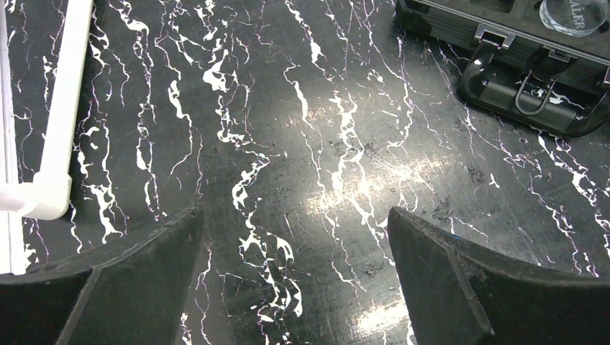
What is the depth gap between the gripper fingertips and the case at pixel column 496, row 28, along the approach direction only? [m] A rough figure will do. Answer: 0.22 m
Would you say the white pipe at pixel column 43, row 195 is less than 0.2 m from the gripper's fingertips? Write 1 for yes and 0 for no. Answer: 0
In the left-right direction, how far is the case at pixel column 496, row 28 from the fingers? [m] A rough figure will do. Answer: 0.20 m right
